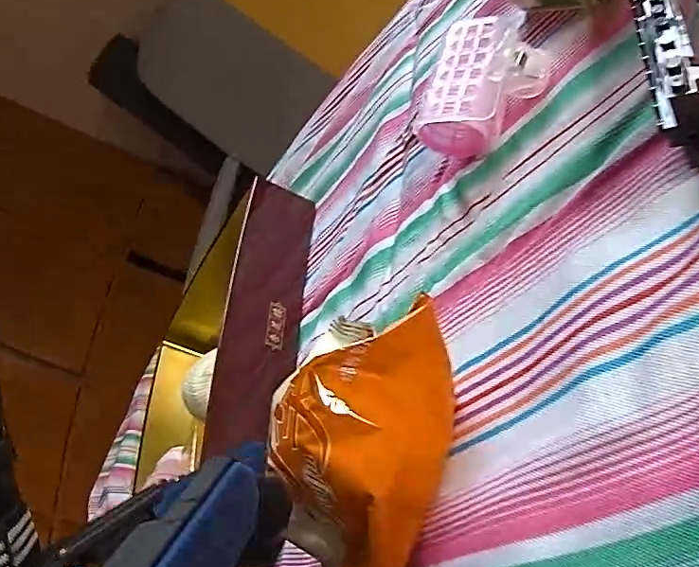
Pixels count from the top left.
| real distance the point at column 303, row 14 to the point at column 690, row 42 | 1041 mm |
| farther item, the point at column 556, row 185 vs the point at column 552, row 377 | the point at column 556, row 185 |
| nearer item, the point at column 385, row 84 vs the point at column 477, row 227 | the point at column 477, row 227 |
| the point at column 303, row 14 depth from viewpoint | 1048 mm |
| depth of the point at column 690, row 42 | 129 mm |
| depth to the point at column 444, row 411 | 193 mm |
